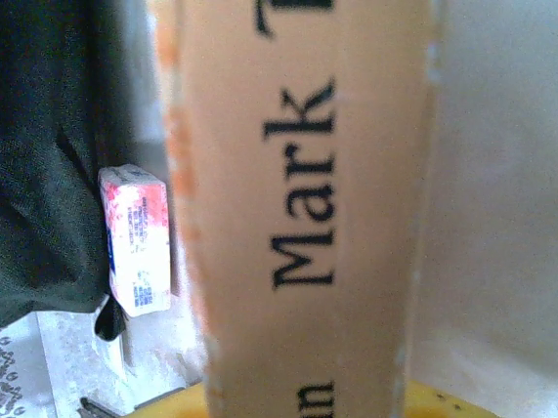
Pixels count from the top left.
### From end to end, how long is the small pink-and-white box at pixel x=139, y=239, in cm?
9.1 cm

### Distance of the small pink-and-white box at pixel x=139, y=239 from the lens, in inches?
8.3 in

